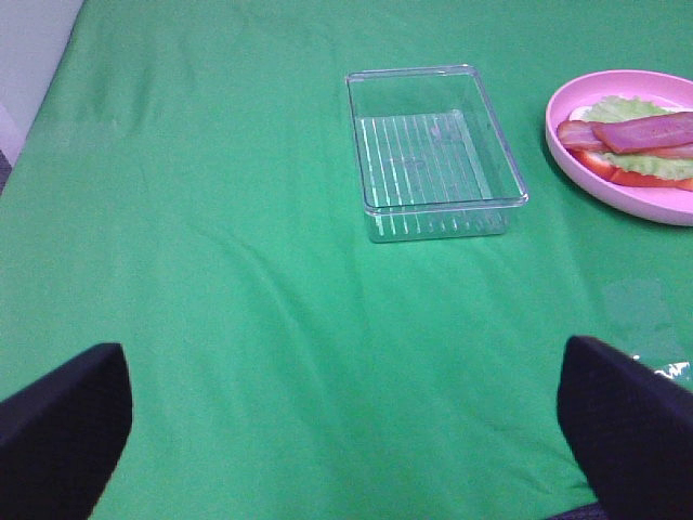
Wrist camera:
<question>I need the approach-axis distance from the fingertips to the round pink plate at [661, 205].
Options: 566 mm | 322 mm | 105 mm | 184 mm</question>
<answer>322 mm</answer>
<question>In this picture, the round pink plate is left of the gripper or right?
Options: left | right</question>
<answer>right</answer>
